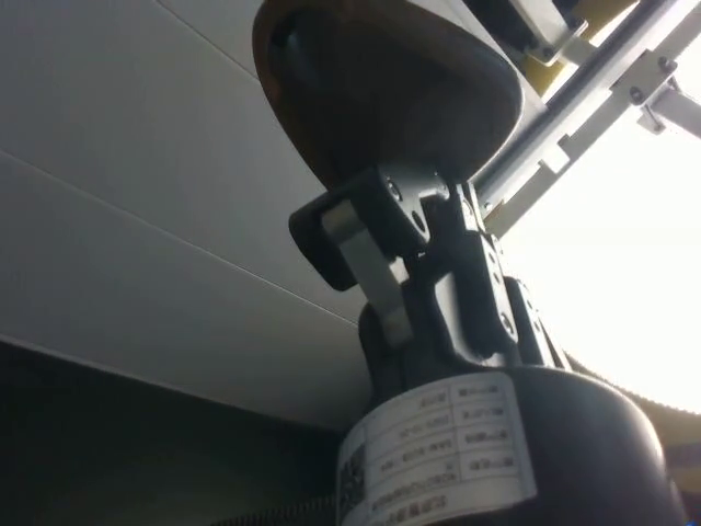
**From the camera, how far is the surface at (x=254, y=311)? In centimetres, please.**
I'd say 178.5 cm.

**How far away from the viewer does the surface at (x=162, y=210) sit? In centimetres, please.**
Its depth is about 149.8 cm.

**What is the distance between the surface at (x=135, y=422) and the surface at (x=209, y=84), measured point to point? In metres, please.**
They're about 0.869 m apart.

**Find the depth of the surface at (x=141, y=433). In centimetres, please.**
169.7 cm or so.

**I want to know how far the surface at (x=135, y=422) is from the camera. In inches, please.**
Estimated at 66.9 in.

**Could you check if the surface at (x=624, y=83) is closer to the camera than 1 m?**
no

